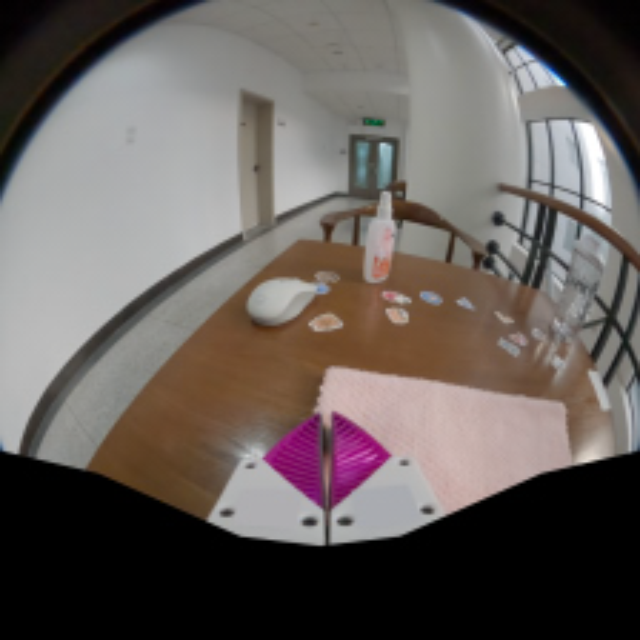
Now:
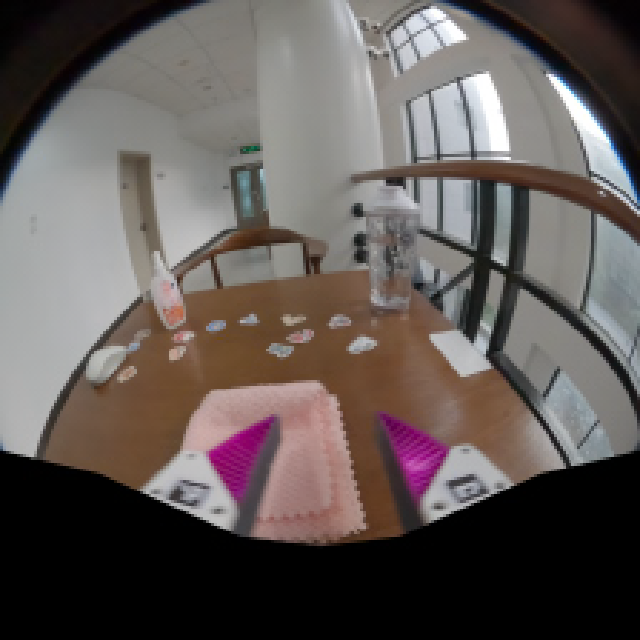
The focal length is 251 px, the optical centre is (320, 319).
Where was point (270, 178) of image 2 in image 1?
[417, 157]
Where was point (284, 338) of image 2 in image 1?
[507, 336]
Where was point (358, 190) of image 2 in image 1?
[502, 199]
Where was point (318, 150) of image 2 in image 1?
[472, 147]
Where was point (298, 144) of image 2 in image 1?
[453, 135]
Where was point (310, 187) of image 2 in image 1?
[458, 179]
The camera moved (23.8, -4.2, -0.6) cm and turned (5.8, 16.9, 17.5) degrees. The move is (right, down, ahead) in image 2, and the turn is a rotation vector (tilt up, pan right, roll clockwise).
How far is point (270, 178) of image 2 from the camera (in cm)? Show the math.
In image 1: (417, 157)
Lens distortion: too large to triangulate
Depth by eye ≈ 146.8 cm
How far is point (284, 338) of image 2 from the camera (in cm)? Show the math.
In image 1: (507, 336)
Lens distortion: too large to triangulate
Depth by eye ≈ 37.4 cm
